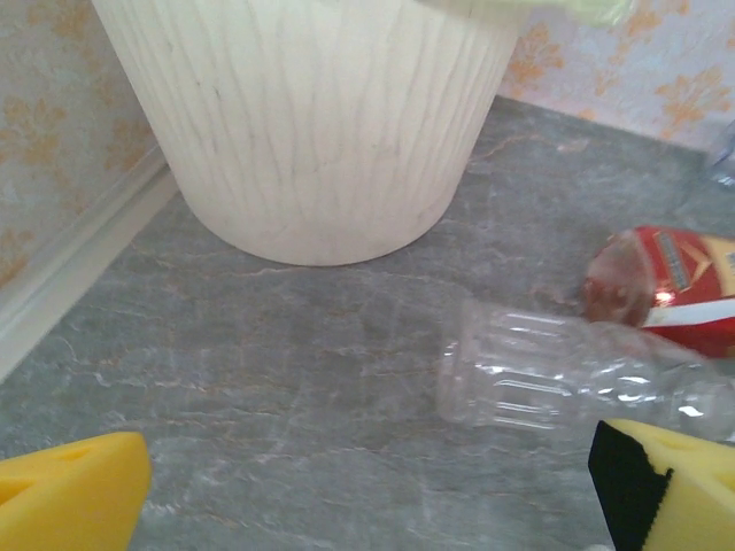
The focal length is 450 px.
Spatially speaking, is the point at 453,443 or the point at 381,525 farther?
the point at 453,443

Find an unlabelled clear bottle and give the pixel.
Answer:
(551,367)

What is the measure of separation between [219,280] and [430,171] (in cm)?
15.0

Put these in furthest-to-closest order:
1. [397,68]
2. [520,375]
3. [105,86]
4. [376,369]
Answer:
[105,86] → [376,369] → [520,375] → [397,68]

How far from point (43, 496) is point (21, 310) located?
268 millimetres

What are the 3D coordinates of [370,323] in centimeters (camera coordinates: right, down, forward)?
(0.5, 2.9, 28.2)

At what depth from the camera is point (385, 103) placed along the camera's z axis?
0.646 feet

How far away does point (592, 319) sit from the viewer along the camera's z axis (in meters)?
0.285

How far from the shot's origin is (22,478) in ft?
0.237

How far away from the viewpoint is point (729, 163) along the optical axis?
1.179 feet

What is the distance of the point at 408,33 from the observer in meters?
0.171

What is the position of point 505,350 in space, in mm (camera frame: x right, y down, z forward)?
(67, 34, 208)

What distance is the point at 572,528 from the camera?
0.727ft

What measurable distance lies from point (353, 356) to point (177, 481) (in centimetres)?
11.2

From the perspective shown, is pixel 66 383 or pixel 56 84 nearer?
pixel 66 383

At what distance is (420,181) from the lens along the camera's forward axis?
0.260m

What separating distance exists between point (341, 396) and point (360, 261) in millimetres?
93

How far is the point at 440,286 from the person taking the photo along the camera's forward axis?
0.986ft

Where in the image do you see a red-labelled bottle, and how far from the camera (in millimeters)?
(678, 288), 230 millimeters
